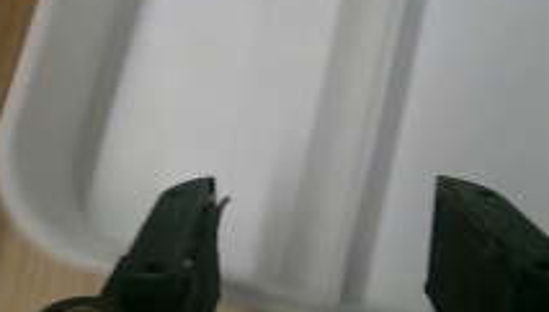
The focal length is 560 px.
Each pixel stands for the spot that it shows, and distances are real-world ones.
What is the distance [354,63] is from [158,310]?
9.7 cm

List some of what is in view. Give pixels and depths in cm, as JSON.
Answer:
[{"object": "tray", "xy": [547, 86], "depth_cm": 14.6}]

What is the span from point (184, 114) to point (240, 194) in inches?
1.04

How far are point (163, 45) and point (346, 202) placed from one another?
0.07 m

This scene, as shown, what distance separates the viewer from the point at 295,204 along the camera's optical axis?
0.14m

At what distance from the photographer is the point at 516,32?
0.15m

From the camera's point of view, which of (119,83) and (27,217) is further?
(119,83)

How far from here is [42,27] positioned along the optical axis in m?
0.13

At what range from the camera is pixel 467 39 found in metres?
0.15

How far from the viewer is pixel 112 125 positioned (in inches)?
5.83

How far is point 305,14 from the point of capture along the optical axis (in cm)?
15.3

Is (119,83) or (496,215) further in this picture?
(119,83)

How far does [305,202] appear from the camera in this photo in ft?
0.47

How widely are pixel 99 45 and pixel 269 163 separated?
54 mm

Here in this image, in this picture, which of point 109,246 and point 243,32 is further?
point 243,32

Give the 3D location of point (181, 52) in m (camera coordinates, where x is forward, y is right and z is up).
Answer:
(0.152, -0.025, 0.028)

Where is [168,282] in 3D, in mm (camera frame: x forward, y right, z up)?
(71, -14, -16)

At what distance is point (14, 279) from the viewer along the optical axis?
14.2cm
